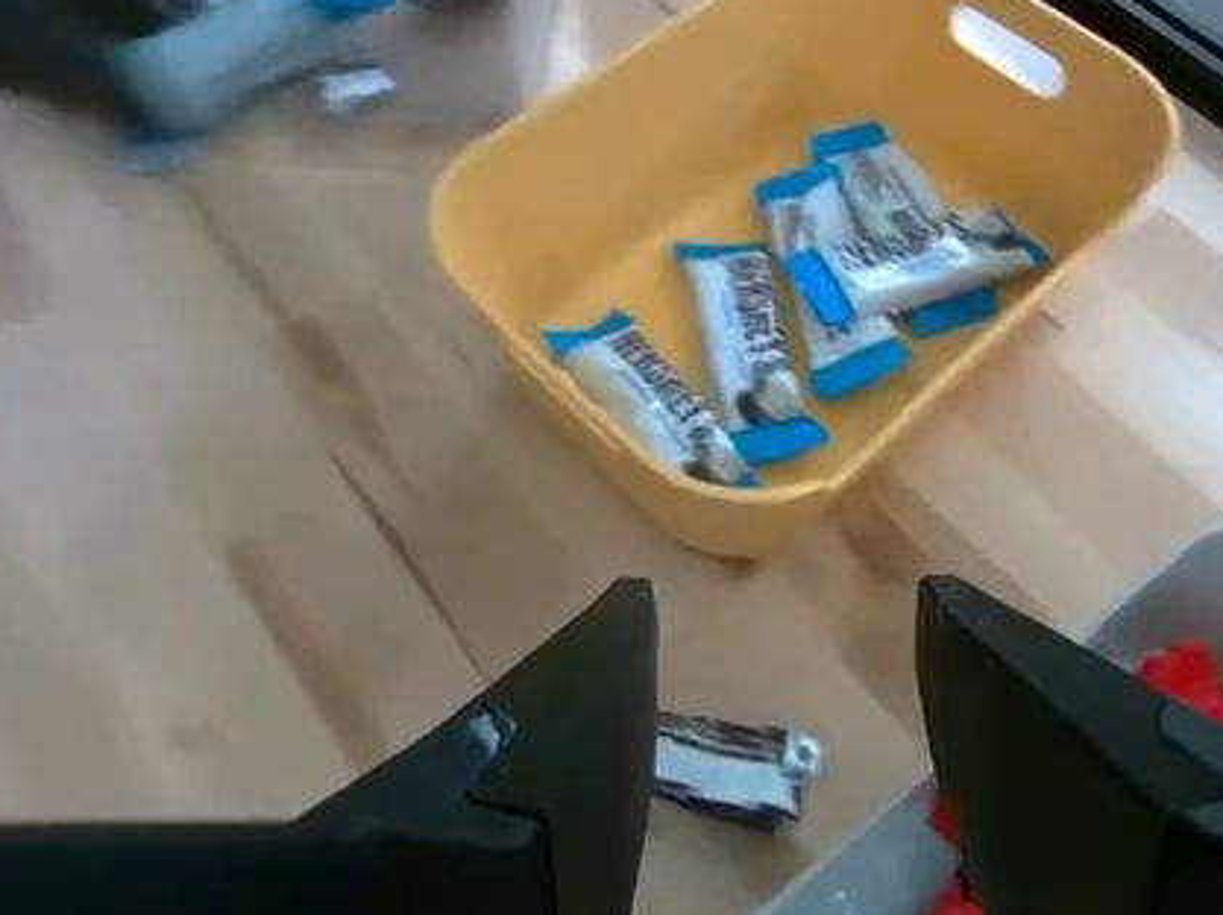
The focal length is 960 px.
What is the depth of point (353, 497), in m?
0.312
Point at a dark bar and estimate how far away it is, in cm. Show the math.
Pixel: (731, 766)
Edge pixels: (727, 820), (741, 724)
Apparent span = √((741 − 727)² + (820 − 724)²) = 97 px
True span ≈ 2.6 cm
Distance from the camera = focal length × true span ÷ apparent span = 960 × 2.6 ÷ 97 = 25.7 cm
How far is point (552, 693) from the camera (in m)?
0.077
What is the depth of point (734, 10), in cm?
31.2
